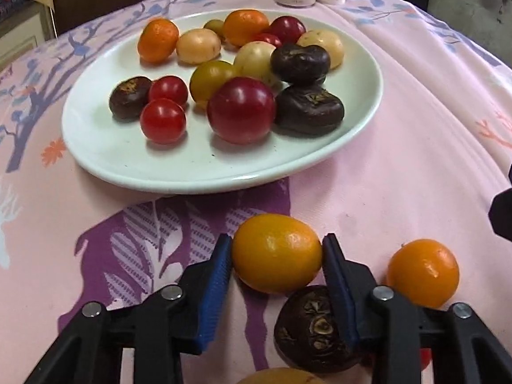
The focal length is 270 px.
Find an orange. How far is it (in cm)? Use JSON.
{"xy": [424, 271], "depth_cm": 10.1}
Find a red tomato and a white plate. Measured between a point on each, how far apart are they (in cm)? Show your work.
Red tomato: pixel (241, 109), depth ≈ 14.6 cm
White plate: pixel (114, 151), depth ≈ 16.1 cm
Gap across the image ≈ 9.3 cm
Depth gap = 16.1 - 14.6 = 1.5 cm
Straight-line distance = √(gap across the image² + depth gap²) = √(9.3² + 1.5²) = 9.4 cm
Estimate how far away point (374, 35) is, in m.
0.308
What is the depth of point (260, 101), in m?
0.149
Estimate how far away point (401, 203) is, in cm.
15.7
